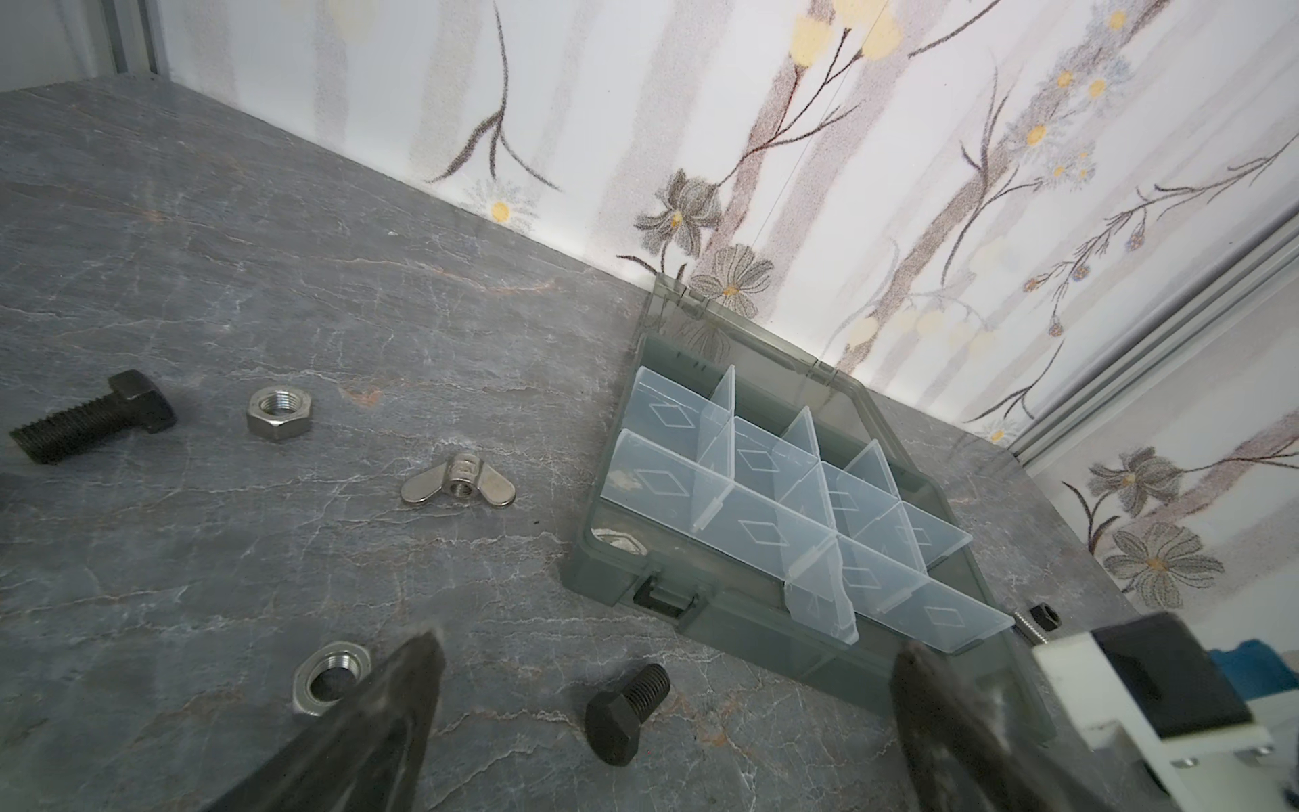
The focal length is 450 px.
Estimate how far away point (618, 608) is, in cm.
24.6
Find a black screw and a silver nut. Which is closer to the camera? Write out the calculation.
Black screw: pixel (616, 712), depth ≈ 18.8 cm
Silver nut: pixel (277, 404), depth ≈ 23.0 cm
Depths: 18.8 < 23.0
Closer to the camera: black screw
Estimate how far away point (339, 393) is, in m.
0.258
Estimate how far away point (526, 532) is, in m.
0.252
